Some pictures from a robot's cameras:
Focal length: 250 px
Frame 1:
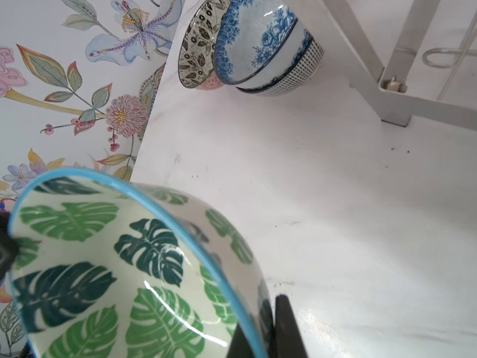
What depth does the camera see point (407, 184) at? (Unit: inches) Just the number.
6.5
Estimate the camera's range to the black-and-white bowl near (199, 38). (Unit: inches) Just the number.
13.9
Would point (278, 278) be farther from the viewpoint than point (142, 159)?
no
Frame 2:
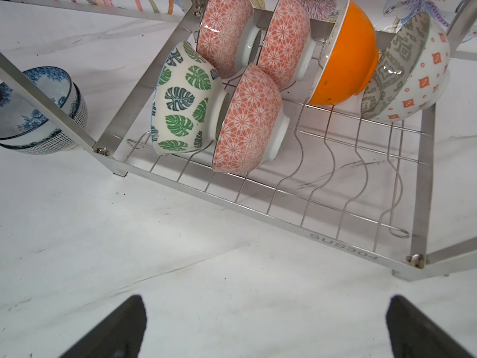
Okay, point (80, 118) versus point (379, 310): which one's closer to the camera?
point (379, 310)
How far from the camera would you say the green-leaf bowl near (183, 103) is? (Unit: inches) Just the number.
9.4
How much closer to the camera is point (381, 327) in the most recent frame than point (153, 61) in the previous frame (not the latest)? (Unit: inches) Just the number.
13.0
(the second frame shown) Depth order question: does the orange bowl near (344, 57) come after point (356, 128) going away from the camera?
no
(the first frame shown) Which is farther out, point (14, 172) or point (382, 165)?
point (14, 172)
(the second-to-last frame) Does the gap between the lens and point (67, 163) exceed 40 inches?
no
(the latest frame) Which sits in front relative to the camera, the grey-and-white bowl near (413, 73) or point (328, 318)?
grey-and-white bowl near (413, 73)
